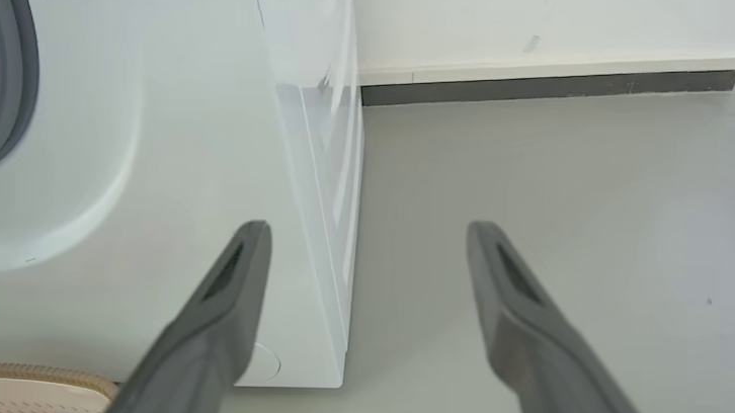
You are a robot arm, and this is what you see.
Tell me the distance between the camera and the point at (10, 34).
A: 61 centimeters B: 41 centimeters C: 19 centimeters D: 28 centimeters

D

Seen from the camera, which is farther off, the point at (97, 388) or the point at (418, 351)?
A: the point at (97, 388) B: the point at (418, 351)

B

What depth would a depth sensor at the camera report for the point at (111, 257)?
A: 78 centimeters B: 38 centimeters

B

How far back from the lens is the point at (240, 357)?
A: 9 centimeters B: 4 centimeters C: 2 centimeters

A

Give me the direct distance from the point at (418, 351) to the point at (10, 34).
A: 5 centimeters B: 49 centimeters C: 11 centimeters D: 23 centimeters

B

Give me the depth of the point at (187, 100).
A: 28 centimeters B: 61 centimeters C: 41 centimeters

A

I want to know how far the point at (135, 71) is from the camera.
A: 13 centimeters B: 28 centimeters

B

